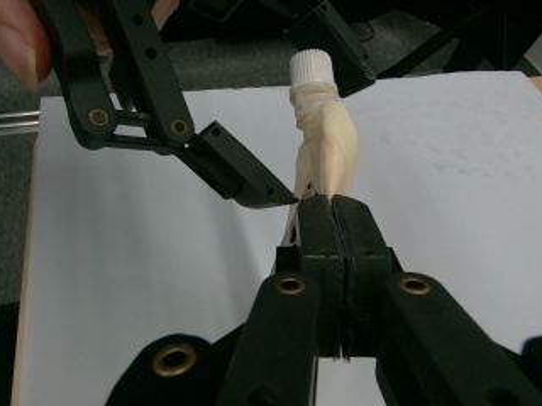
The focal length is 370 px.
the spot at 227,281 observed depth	24.5 centimetres
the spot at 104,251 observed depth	25.0 centimetres
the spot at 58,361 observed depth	21.2 centimetres
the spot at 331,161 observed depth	10.1 centimetres
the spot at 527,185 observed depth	31.4 centimetres
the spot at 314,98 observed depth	11.3 centimetres
